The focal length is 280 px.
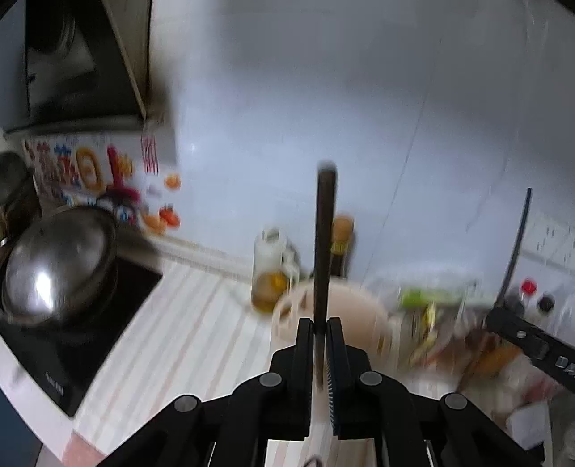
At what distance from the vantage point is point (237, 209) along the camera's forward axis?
50.3 centimetres

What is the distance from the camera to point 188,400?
0.065 m

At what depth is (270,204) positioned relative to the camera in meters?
0.473

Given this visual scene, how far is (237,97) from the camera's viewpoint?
0.374 metres

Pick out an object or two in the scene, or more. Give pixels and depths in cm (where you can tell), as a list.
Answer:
- black cooktop (90, 338): 42.9 cm
- steel wok (55, 272)
- dark chopstick (324, 236)
- cream ribbed utensil holder (359, 307): 32.9 cm

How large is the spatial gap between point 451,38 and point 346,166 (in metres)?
0.243

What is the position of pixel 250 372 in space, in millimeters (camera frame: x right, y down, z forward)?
(-69, 241, 433)

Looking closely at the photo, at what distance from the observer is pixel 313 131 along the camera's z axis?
0.373m

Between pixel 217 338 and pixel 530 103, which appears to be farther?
pixel 217 338

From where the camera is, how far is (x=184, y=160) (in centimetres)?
47.3

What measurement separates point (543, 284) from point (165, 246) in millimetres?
858

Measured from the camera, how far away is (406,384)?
419 mm

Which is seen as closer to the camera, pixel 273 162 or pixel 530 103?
pixel 530 103

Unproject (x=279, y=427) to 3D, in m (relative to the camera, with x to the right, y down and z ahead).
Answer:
(-0.004, 0.053, 0.062)

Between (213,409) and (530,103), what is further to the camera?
(530,103)

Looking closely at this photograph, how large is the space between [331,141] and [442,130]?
0.157m

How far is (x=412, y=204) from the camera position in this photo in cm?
39.1

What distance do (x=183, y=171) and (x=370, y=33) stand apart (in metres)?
0.392
